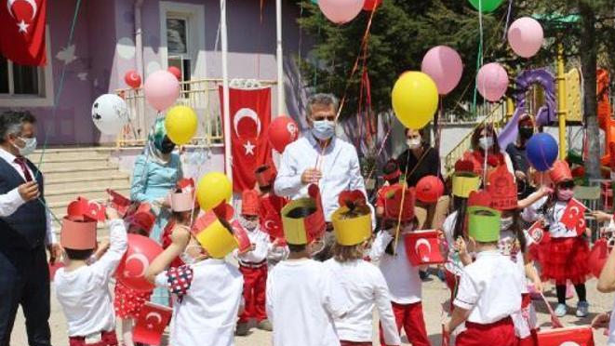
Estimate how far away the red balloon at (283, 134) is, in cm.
712.9
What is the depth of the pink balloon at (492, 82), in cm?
639.8
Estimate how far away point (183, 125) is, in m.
5.539
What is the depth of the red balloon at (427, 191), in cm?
521.5
